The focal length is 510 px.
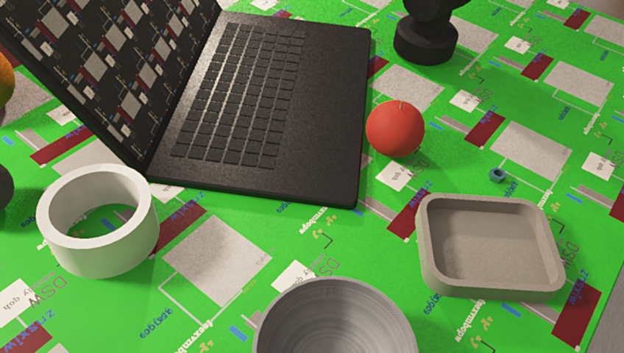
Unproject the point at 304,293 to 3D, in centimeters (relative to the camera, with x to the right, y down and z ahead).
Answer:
(-0.6, 9.6, 41.5)

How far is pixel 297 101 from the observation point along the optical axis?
1.992 feet

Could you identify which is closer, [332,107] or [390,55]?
[332,107]

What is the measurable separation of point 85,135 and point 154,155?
0.306ft

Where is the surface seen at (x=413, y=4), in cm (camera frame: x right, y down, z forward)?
(13.1, -22.1, 64.8)

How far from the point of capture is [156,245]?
0.474m

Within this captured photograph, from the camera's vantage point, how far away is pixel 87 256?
1.380 ft

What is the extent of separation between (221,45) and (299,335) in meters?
0.415

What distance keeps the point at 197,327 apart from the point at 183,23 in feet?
1.274

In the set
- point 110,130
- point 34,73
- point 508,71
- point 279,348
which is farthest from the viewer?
point 508,71

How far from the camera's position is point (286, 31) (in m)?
0.705

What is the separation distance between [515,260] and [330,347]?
0.203 m

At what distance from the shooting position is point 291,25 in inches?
28.23

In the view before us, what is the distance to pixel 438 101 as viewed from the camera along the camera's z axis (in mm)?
643

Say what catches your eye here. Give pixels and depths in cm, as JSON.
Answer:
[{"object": "laptop", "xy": [206, 92], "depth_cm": 60.6}, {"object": "tray", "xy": [487, 248], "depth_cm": 49.3}, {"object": "nut", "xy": [498, 173], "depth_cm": 56.1}]

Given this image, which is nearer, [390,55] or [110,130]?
[110,130]

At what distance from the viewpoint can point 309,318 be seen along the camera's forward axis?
1.385 feet

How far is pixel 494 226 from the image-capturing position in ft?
1.680
